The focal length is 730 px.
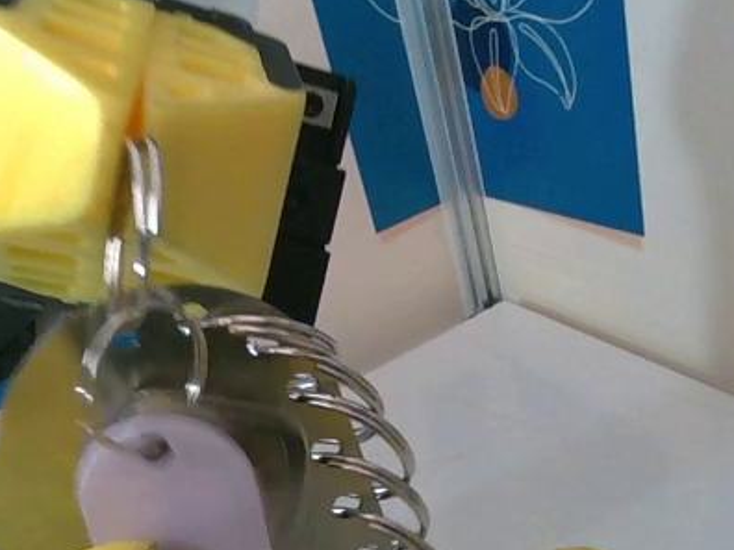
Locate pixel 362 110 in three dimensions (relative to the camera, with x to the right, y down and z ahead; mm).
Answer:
(-6, -189, 853)

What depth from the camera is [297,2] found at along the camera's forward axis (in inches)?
30.93

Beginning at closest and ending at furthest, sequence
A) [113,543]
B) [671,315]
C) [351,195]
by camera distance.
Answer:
[113,543] < [671,315] < [351,195]

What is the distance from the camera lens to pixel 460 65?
858 mm

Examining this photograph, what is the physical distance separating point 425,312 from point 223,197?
877 mm

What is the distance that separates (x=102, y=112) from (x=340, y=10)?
2.541 ft

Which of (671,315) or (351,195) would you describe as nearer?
(671,315)

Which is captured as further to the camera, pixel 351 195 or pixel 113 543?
pixel 351 195

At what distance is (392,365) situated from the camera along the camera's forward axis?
87.0 cm

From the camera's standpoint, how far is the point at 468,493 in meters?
0.64

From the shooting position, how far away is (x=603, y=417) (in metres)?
0.69

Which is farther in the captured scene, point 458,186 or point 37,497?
point 458,186

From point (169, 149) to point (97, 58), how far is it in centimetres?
1.9

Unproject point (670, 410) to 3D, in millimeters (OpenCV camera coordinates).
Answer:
(281, 126, 676)

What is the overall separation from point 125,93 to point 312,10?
0.76 metres

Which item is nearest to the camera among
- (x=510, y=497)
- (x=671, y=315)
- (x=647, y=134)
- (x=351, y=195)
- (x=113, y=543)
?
(x=113, y=543)

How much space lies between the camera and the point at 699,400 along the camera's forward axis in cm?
67.6

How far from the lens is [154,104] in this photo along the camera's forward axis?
0.288 ft

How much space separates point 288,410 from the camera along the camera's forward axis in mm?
94

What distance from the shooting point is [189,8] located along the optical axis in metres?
0.15

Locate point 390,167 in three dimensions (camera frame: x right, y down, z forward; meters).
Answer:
(0.027, -0.128, 0.889)

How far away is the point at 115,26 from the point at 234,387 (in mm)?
61

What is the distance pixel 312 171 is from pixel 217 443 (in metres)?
0.10
